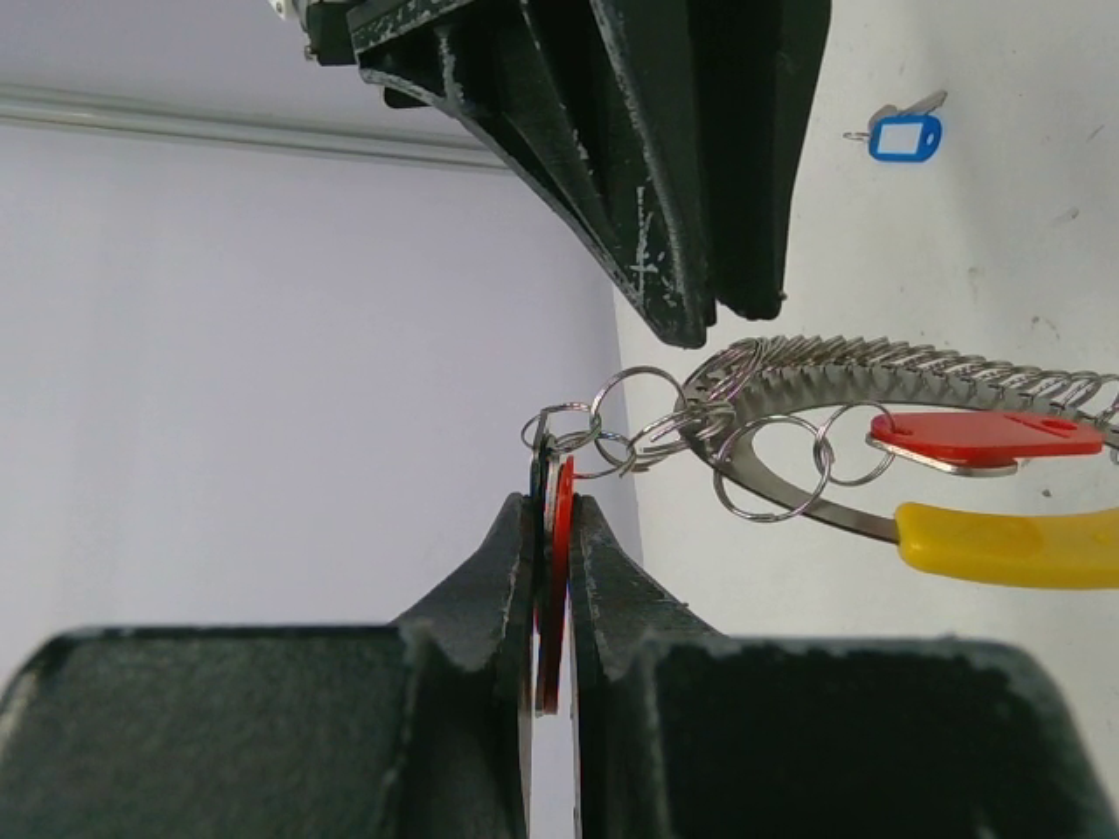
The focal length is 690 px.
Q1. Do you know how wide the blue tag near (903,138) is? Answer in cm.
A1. 2.3 centimeters

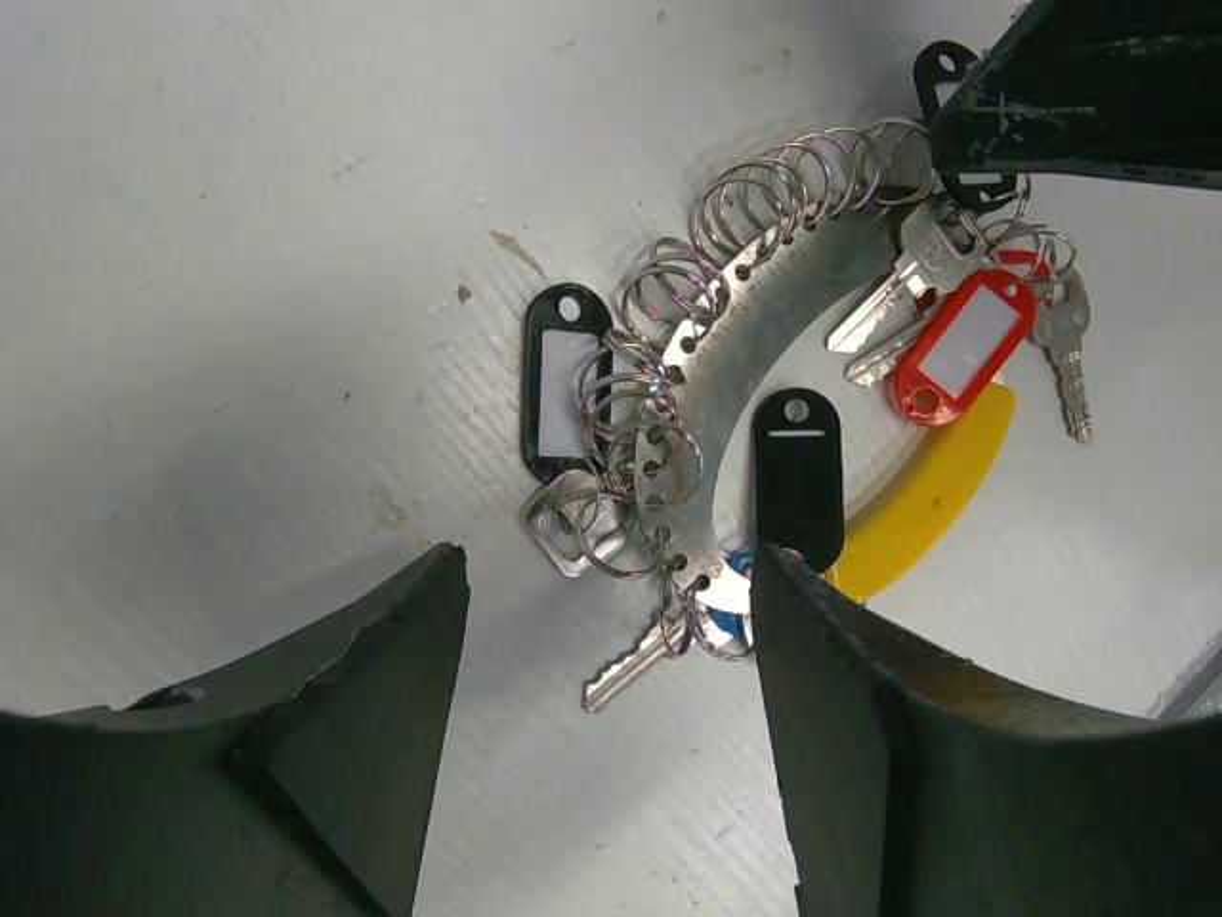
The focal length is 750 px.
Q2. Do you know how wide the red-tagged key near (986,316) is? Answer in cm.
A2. 2.2 centimeters

